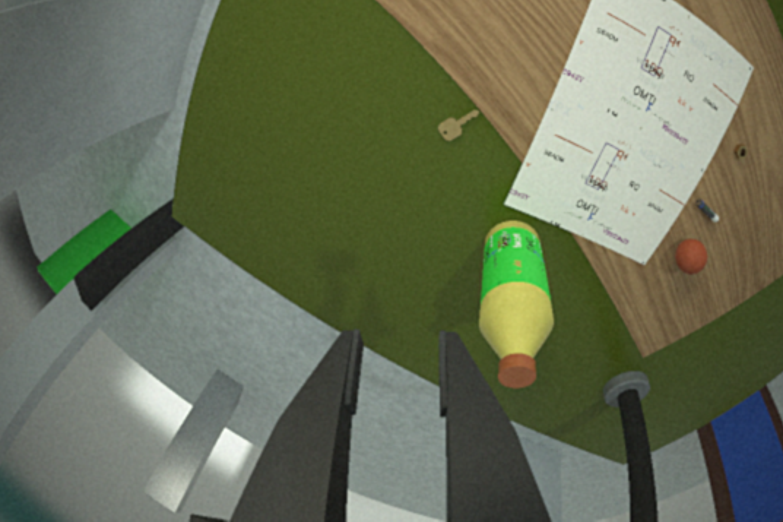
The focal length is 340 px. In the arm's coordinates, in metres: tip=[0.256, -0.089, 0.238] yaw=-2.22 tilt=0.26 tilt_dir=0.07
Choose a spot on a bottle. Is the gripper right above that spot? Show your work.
Bottle: at (514, 300)
Spot straight below the gripper: (461, 144)
Gap right in the image ≈ 0.062 m
Gap up in the image ≈ -0.088 m
Image right, in the arm's axes = (cos(yaw), sin(yaw)) = (cos(-2.22), sin(-2.22)) = (-0.605, -0.797)
Image up, in the arm's axes = (-sin(yaw), cos(yaw)) = (0.797, -0.605)
Move = gap right * image right + gap up * image up = 0.062 * (-0.605, -0.797) + (-0.088) * (0.797, -0.605) = (-0.108, 0.004) m
Target = tip + move = (0.256, -0.089) + (-0.108, 0.004) = (0.148, -0.085) m
Length of the move = sqrt((-0.108)^2 + 0.004^2) = 0.108 m
Lined up (within 0.02 m)? 0.108 >= 0.02, so no
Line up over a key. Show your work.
Key: at (455, 126)
Spot straight below the gripper: (461, 144)
Gap right in the image ≈ -0.008 m
Gap up in the image ≈ 0.020 m
Image right, in the arm's axes = (cos(yaw), sin(yaw)) = (cos(-2.22), sin(-2.22)) = (-0.605, -0.797)
Image up, in the arm's axes = (-sin(yaw), cos(yaw)) = (0.797, -0.605)
Move = gap right * image right + gap up * image up = -0.008 * (-0.605, -0.797) + 0.020 * (0.797, -0.605) = (0.021, -0.006) m
Target = tip + move = (0.256, -0.089) + (0.021, -0.006) = (0.277, -0.095) m
Length of the move = sqrt(0.021^2 + (-0.006)^2) = 0.022 m
Lined up before moving (within 0.02 m)? 0.022 >= 0.02, so no
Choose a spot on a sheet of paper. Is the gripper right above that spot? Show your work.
Sheet of paper: at (631, 123)
Spot straight below the gripper: (461, 144)
Gap right in the image ≈ 0.182 m
Gap up in the image ≈ 0.049 m
Image right, in the arm's axes = (cos(yaw), sin(yaw)) = (cos(-2.22), sin(-2.22)) = (-0.605, -0.797)
Image up, in the arm's axes = (-sin(yaw), cos(yaw)) = (0.797, -0.605)
Move = gap right * image right + gap up * image up = 0.182 * (-0.605, -0.797) + 0.049 * (0.797, -0.605) = (-0.071, -0.175) m
Target = tip + move = (0.256, -0.089) + (-0.071, -0.175) = (0.185, -0.264) m
Length of the move = sqrt((-0.071)^2 + (-0.175)^2) = 0.189 m
Lined up (within 0.02 m)? 0.189 >= 0.02, so no
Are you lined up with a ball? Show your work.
Ball: at (691, 256)
Spot straight below the gripper: (461, 144)
Gap right in the image ≈ 0.292 m
Gap up in the image ≈ -0.081 m
Image right, in the arm's axes = (cos(yaw), sin(yaw)) = (cos(-2.22), sin(-2.22)) = (-0.605, -0.797)
Image up, in the arm's axes = (-sin(yaw), cos(yaw)) = (0.797, -0.605)
Move = gap right * image right + gap up * image up = 0.292 * (-0.605, -0.797) + (-0.081) * (0.797, -0.605) = (-0.241, -0.184) m
Target = tip + move = (0.256, -0.089) + (-0.241, -0.184) = (0.015, -0.273) m
Length of the move = sqrt((-0.241)^2 + (-0.184)^2) = 0.303 m
Lined up (within 0.02 m)? 0.303 >= 0.02, so no
